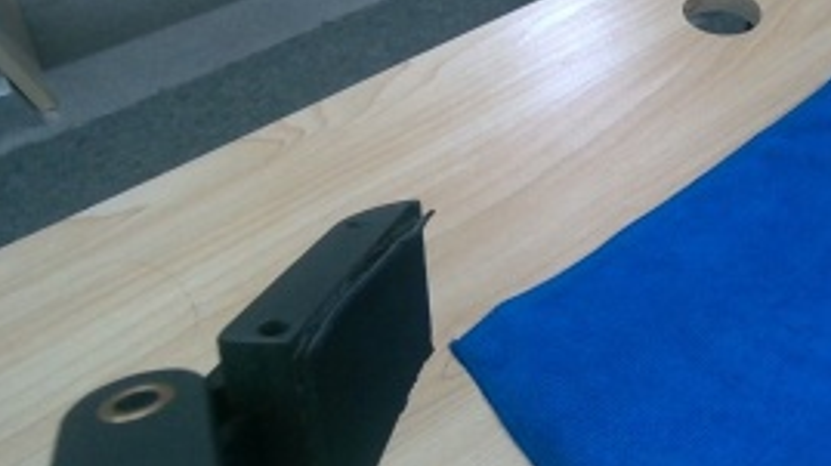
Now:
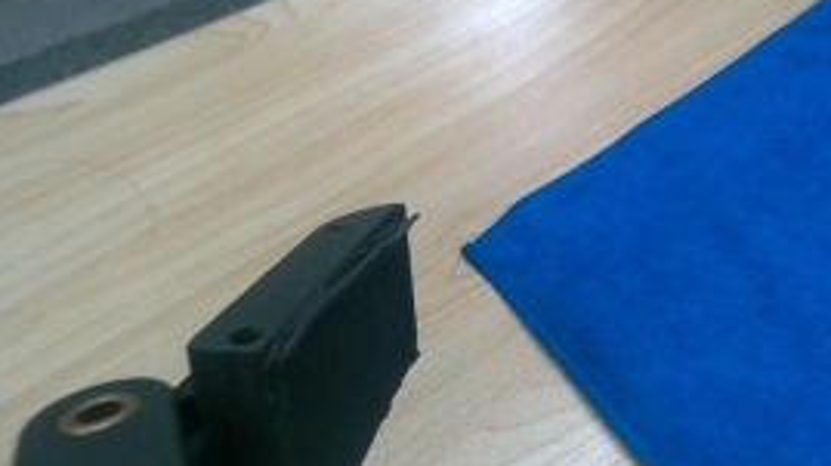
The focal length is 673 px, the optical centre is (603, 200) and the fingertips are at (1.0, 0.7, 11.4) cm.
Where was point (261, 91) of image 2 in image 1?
[292, 195]
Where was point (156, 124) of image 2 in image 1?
[203, 228]
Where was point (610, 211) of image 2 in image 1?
[585, 314]
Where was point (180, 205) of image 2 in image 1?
[217, 304]
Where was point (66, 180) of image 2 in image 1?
[128, 280]
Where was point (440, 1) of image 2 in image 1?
[453, 105]
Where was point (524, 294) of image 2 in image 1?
[497, 391]
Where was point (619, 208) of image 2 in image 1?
[594, 312]
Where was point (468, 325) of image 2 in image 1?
[450, 424]
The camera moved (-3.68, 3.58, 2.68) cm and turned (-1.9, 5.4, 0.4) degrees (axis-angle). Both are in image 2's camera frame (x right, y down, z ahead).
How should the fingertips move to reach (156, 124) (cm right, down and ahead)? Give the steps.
In image 1: (203, 228)
Lens distortion: small
Without the rotation = (203, 228) rotated by (1.9, -5.4, -0.4) degrees = (112, 210)
Disparity in y = 210 − 124 = 86 px
Pixels from centre = 210 − 200 = 10 px
Depth = (focal length × move down − pixels from centre × move ahead) ÷ disparity = (673 × 3.58 − 10 × 2.68) ÷ 86 = (2409.34 − 26.8) ÷ 86 = 2382.54 ÷ 86 = 27.7 cm
Right of the camera ≈ -18.6 cm
Down from the camera ≈ -3.1 cm
From the fingertips = (right, down, depth) − fingertips = (-18.6, -3.1, 27.7) − (1.0, 0.7, 11.4) = (-19.6, -3.8, 16.3) cm
If I closed now, would that point be between the fingertips? no
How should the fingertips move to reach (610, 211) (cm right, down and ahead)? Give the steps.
In image 1: (585, 314)
Lens distortion: small
Without the rotation = (585, 314) rotated by (1.9, -5.4, -0.4) degrees = (522, 292)
Disparity in x = 522 − 610 = -88 px
Pixels from centre = 522 − 603 = -81 px
Depth = (focal length × move right − pixels from centre × move ahead) ÷ disparity = (673 × (-3.68) − (-81) × 2.68) ÷ (-88) = (-2476.64 − (-217.08)) ÷ (-88) = -2259.56 ÷ (-88) = 25.7 cm
Right of the camera = (x − centre x) × depth ÷ focal length = (610 − 603) × 25.7 ÷ 673 = 0.3 cm
Down from the camera = (y − centre y) × depth ÷ focal length = (211 − 200) × 25.7 ÷ 673 = 0.4 cm
From the fingertips = (right, down, depth) − fingertips = (0.3, 0.4, 25.7) − (1.0, 0.7, 11.4) = (-0.7, -0.3, 14.3) cm
If I closed now, would that point be between the fingertips? no
